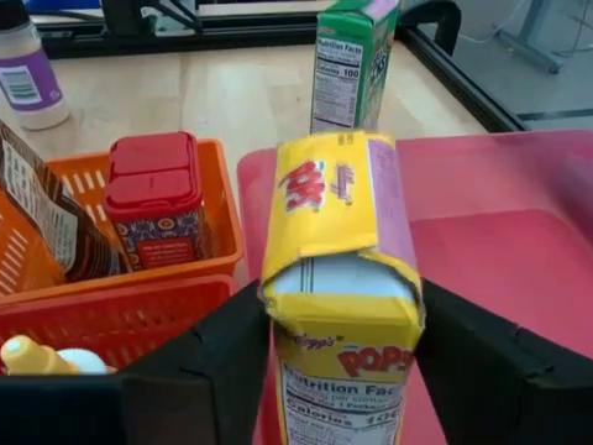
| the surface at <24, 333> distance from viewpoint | 18.5 centimeters. |
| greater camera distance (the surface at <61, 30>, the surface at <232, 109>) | The surface at <61, 30>. |
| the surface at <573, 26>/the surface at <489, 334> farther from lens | The surface at <573, 26>. |
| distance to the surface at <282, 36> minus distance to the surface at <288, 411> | 42.9 centimeters. |
